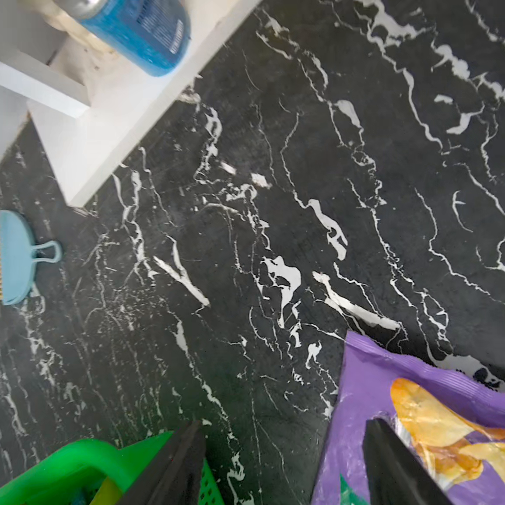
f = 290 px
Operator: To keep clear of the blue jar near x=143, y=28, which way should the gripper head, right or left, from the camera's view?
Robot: right
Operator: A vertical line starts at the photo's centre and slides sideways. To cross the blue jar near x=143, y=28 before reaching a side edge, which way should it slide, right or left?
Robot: left
